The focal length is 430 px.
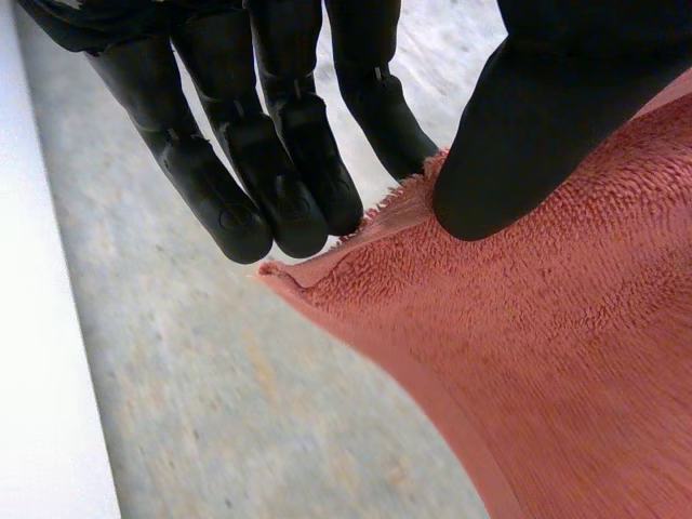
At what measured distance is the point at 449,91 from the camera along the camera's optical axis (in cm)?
74.6

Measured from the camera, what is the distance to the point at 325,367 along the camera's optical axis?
0.590 meters

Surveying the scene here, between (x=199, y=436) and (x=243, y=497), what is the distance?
10.0 cm

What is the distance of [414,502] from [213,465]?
259mm

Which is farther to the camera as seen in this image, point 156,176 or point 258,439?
point 156,176

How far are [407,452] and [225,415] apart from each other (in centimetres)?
24.7

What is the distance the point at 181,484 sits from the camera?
542mm

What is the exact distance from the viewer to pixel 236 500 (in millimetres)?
528

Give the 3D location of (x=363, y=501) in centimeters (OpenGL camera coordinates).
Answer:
(2.0, -28.7, -50.9)

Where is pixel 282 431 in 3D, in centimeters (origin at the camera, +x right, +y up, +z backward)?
(-8.5, -22.3, -55.8)

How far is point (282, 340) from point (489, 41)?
664 mm

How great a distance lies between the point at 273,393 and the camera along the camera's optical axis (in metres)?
0.583

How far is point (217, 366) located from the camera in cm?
60.9

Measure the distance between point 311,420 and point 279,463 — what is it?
2.60 inches

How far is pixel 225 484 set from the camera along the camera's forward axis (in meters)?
0.537

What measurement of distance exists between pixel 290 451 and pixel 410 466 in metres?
0.154

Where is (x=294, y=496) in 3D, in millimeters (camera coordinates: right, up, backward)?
(-65, -289, -522)

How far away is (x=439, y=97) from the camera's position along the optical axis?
0.741 meters

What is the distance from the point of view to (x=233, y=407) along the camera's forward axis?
58.1cm
